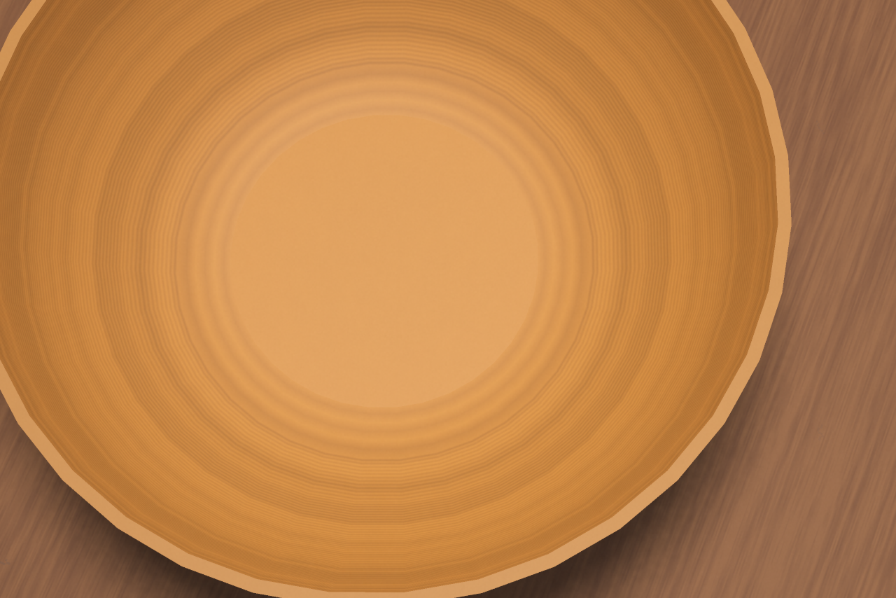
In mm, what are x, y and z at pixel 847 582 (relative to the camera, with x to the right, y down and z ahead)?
(95, 68, 474)

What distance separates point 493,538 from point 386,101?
12.3 centimetres

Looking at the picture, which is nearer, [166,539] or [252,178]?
[166,539]

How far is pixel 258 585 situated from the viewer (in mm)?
423

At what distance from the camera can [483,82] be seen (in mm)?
506

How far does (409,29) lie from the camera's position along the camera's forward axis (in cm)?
50.7

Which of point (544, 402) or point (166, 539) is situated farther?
point (544, 402)

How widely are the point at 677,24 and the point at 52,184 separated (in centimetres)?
15.5

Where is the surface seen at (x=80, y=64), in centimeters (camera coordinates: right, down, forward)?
(-8.9, -5.7, 48.0)

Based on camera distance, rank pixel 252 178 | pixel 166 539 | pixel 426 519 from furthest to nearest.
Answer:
pixel 252 178, pixel 426 519, pixel 166 539

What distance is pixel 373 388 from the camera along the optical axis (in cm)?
48.6

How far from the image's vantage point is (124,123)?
19.34 inches

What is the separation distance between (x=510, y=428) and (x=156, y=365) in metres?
0.087

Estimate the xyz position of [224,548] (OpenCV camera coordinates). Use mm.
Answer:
(-50, 55, 440)

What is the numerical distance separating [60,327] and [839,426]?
0.622 ft

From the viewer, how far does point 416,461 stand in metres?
0.477

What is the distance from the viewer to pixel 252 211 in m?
0.500

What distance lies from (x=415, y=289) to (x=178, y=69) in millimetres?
81

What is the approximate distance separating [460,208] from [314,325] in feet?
0.156

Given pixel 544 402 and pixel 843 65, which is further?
pixel 843 65

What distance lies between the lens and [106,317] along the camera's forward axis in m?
0.478

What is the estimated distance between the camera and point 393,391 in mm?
485

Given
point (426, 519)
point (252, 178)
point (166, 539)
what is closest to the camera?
point (166, 539)
